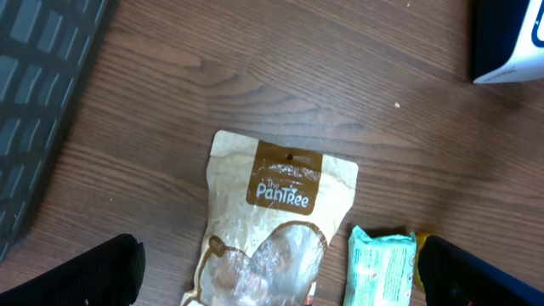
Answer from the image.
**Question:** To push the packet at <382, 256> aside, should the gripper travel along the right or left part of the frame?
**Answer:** right

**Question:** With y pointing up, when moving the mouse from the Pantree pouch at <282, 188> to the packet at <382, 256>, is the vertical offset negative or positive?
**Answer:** negative

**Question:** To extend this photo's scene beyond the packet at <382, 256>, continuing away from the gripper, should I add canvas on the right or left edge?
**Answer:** right

